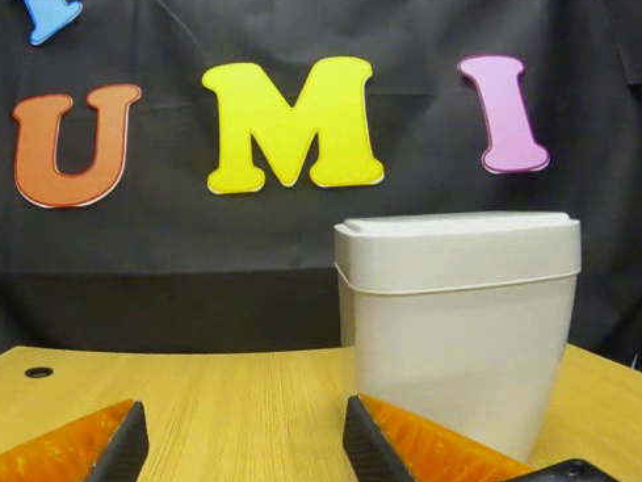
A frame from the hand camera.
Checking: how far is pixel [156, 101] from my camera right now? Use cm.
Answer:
It's 74.2 centimeters away.
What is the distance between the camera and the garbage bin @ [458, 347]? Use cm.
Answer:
The garbage bin @ [458, 347] sits about 28.1 centimeters away.
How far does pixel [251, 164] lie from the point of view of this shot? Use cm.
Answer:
That's 77.2 centimeters.
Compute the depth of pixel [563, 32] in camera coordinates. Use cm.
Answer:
It's 80.7 centimeters away.
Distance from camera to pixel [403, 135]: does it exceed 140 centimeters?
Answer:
no
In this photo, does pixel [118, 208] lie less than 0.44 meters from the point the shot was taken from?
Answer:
no
